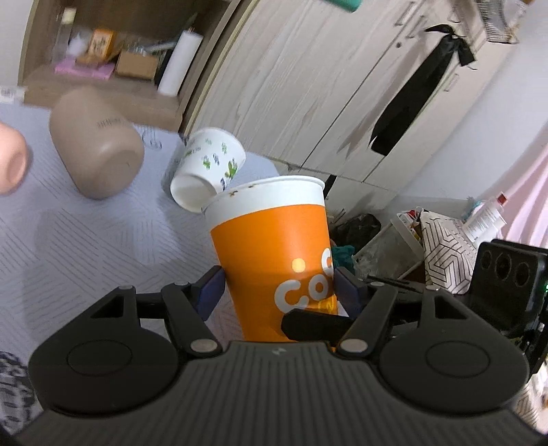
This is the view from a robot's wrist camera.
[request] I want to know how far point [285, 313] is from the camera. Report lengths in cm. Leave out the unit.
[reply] 12.7
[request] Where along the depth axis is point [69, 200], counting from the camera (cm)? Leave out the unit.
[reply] 15.9
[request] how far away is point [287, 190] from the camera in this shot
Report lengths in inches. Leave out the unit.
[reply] 5.0
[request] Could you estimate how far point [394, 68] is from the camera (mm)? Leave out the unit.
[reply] 585
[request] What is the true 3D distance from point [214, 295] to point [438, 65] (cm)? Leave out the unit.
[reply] 74.8
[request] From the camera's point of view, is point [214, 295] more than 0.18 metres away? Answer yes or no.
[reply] no
